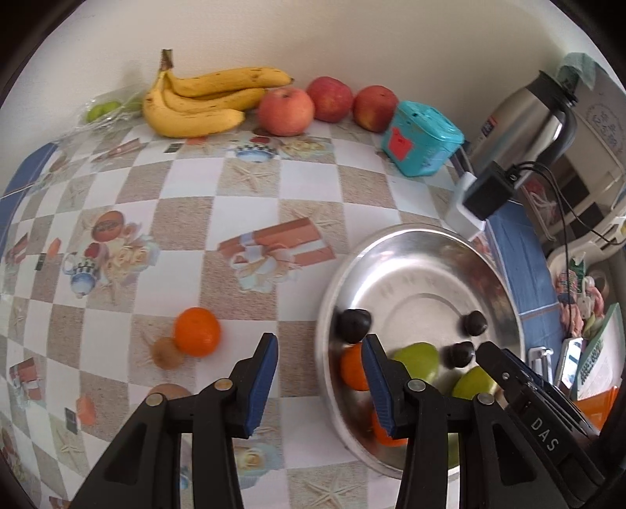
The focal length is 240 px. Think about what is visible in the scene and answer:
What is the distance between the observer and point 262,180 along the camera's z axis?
0.24m

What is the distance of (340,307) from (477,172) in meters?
0.36

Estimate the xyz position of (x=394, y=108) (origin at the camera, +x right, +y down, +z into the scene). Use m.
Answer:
(0.115, -0.250, 0.282)

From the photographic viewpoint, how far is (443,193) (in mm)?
297

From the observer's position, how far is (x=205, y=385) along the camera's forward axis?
15.8 cm

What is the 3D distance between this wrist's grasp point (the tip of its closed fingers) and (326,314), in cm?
3.6

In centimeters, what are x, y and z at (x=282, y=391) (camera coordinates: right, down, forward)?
(-2.6, 8.8, 16.8)

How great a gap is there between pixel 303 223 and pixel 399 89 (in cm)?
34.8

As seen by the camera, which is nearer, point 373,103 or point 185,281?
point 185,281

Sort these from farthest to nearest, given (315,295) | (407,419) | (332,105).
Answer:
(332,105) > (315,295) > (407,419)

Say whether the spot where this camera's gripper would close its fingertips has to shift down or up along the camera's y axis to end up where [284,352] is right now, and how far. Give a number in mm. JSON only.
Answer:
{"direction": "down", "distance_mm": 25}

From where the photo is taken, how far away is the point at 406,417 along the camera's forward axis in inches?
2.55

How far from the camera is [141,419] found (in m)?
0.05

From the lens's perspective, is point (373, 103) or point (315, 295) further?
point (373, 103)

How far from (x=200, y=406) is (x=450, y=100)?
1.844 feet

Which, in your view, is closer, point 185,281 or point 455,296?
point 185,281

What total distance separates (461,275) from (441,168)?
199 millimetres

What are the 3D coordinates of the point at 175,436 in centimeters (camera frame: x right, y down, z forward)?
(-4.8, 5.4, 5.7)

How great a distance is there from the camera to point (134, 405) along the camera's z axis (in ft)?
0.44

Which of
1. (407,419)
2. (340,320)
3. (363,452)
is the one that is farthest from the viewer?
(340,320)

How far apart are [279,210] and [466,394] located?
246 mm

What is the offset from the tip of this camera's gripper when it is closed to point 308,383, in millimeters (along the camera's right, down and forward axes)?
(-6, 49, 43)

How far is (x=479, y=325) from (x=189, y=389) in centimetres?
27.3

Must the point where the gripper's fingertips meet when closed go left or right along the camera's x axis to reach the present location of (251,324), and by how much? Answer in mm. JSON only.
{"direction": "left", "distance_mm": 52}

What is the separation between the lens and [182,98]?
0.24 m

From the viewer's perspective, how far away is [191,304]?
179 mm

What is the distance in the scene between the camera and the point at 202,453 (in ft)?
0.14
